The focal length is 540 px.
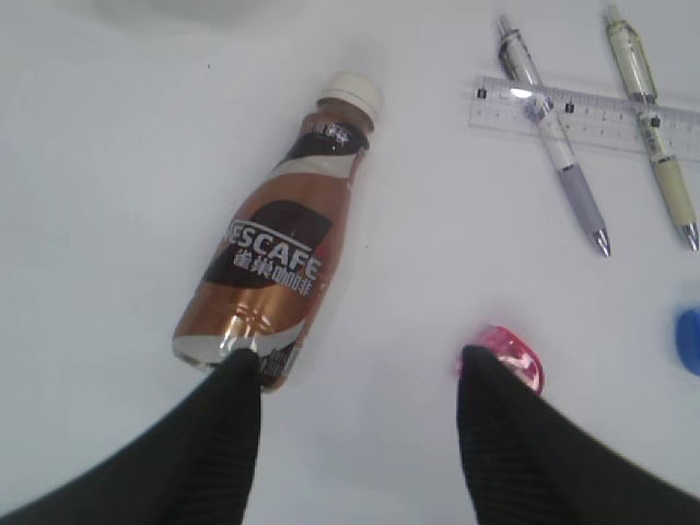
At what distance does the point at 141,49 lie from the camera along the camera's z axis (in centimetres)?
29.8

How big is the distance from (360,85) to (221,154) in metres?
0.086

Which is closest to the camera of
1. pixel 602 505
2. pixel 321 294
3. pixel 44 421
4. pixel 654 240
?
pixel 602 505

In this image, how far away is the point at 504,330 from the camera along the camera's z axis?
29.1 centimetres

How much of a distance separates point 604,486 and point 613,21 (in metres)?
0.317

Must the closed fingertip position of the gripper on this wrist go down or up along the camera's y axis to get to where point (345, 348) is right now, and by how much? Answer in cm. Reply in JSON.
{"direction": "down", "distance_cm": 2.6}

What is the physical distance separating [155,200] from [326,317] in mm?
113

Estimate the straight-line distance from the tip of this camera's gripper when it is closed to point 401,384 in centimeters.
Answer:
18.6

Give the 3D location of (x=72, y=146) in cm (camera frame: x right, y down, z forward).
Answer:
(-15.1, -5.3, 29.3)

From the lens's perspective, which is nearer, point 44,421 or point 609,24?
point 44,421

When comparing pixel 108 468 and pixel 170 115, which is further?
pixel 170 115

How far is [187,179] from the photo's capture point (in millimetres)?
296

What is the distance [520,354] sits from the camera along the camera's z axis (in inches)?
11.31

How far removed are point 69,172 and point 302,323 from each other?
15.6 centimetres

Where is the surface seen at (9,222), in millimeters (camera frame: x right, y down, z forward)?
(-182, -12, 289)

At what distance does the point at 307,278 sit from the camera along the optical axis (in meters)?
0.246

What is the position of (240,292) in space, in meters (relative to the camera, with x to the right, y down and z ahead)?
(-0.049, 0.021, 0.236)

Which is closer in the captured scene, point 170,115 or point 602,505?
point 602,505

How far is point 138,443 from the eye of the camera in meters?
0.081

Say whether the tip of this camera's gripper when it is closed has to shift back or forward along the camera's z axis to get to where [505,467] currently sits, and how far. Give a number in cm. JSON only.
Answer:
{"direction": "back", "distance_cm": 3.1}

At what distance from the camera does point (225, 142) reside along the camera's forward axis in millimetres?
299

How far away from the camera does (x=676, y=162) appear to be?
30.6cm

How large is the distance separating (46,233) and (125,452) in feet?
0.823

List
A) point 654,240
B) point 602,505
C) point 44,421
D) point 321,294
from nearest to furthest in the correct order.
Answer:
point 602,505
point 321,294
point 44,421
point 654,240

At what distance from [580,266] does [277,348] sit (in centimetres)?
18.0

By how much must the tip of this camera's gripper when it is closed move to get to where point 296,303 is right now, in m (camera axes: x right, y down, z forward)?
(-0.027, -0.005, 0.123)

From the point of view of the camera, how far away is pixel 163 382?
0.290 metres
